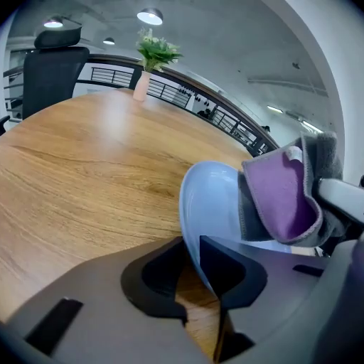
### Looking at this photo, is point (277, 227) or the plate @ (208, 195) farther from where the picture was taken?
plate @ (208, 195)

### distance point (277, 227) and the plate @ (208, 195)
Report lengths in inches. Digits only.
4.0

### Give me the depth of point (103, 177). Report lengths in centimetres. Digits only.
12.1

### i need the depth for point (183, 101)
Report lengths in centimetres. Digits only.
455.7

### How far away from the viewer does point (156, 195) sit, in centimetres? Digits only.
14.1

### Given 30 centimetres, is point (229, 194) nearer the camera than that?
yes

